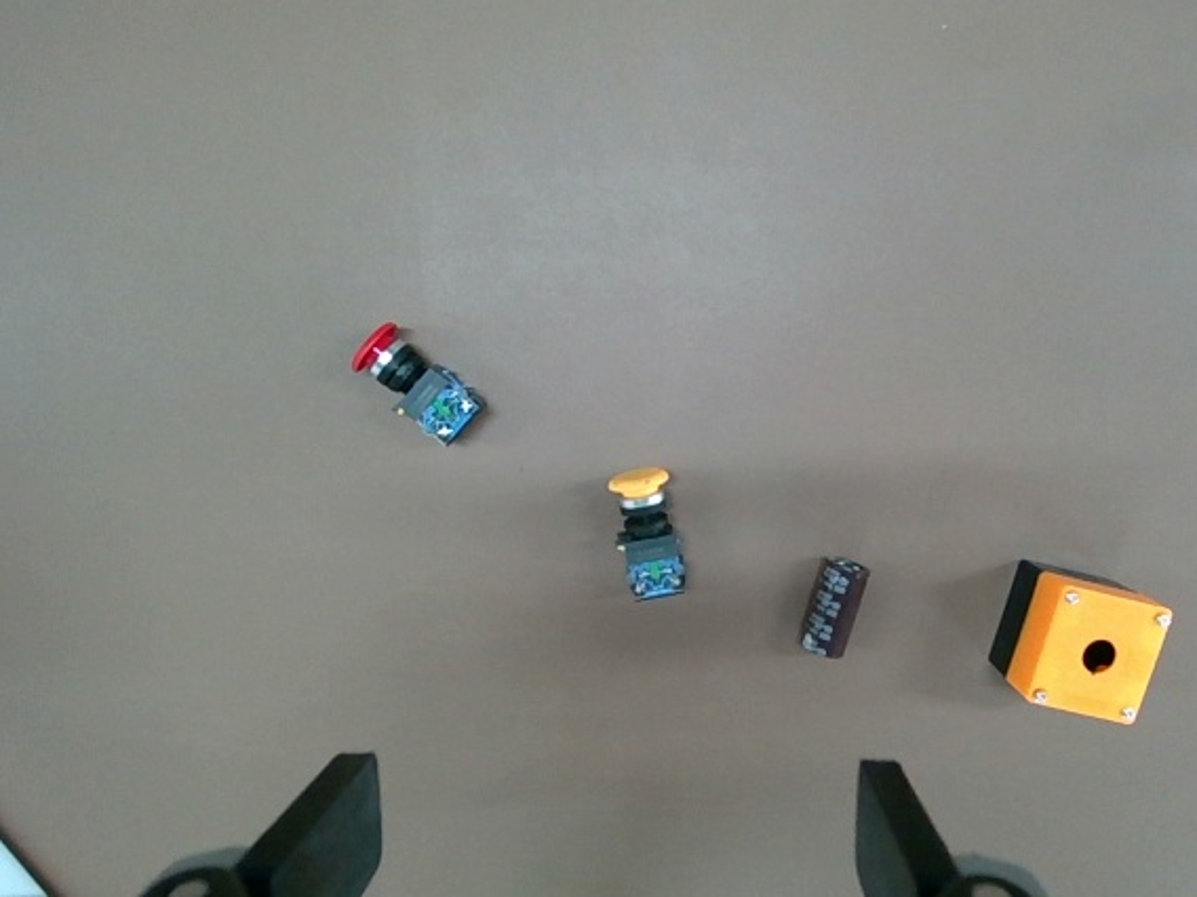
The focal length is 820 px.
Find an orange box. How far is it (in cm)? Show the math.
Pixel: (1080, 645)
Opposite edges: (1059, 711), (1098, 582)
Span in pixels = √((1098 − 1059)² + (711 − 582)²) = 135 px
Actual span ≈ 8.5 cm
Distance from the camera = focal length × actual span ÷ span in pixels = 820 × 8.5 ÷ 135 = 51.6 cm
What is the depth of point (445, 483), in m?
0.535
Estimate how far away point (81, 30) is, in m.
0.482
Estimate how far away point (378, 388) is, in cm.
52.3
